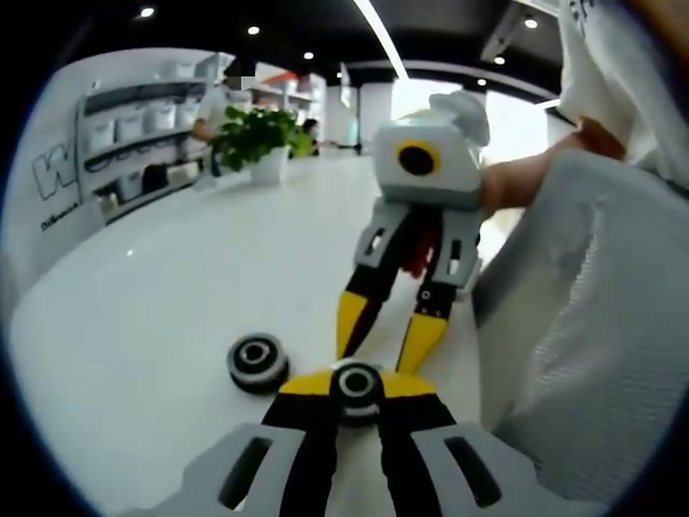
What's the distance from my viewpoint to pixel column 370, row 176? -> approximately 85.4 centimetres
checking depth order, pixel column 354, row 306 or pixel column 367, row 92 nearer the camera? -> pixel column 354, row 306
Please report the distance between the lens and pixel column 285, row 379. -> approximately 13.6 centimetres
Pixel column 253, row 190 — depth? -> approximately 67.0 centimetres
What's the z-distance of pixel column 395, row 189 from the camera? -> approximately 15.6 centimetres
